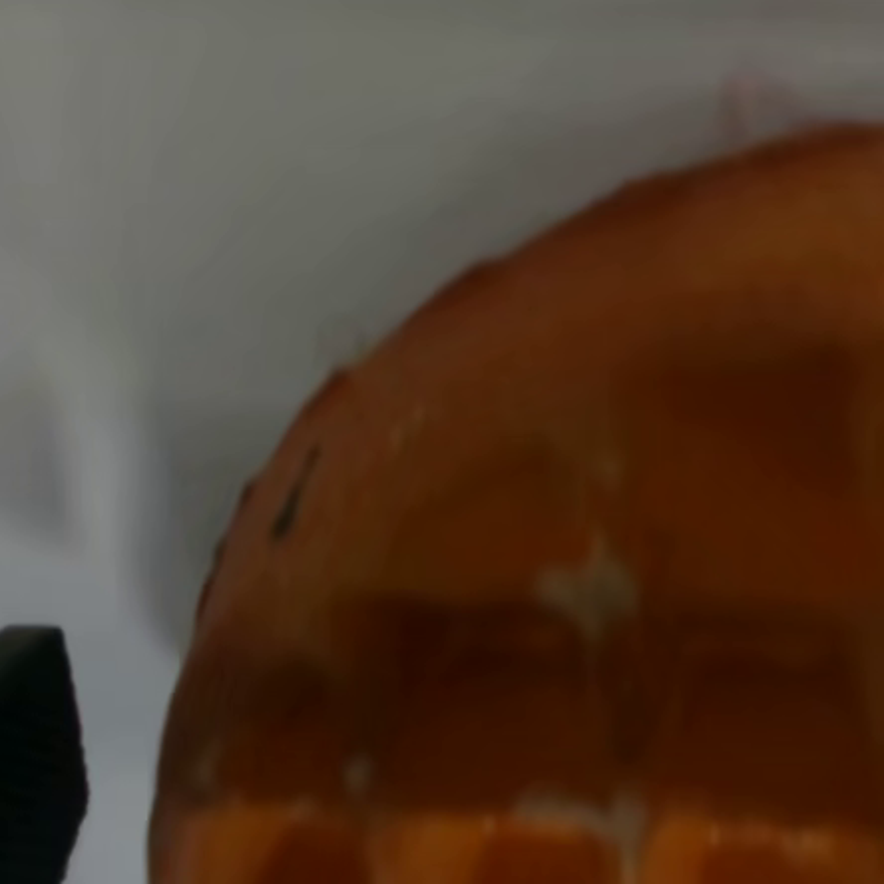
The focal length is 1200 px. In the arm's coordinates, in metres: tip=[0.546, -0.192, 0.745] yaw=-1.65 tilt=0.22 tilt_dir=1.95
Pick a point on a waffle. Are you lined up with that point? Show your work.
Waffle: at (663, 606)
Going straight down, the gripper lands at: (602, 721)
Error right in the picture ~ 0.006 m
Error up in the picture ~ 0.026 m
Picture right, in the arm's axes = (cos(yaw), sin(yaw)) = (cos(-1.65), sin(-1.65)) = (-0.079, -0.997)
Picture up, in the arm's axes = (-sin(yaw), cos(yaw)) = (0.997, -0.079)
Move = error right * picture right + error up * picture up = 0.006 * (-0.079, -0.997) + 0.026 * (0.997, -0.079) = (0.025, -0.008) m
Target = tip + move = (0.546, -0.192) + (0.025, -0.008) = (0.571, -0.200) m
Length of the move = sqrt(0.025**2 + (-0.008)**2) = 0.026 m
Lined up (within 0.02 m)? 0.026 >= 0.02, so no
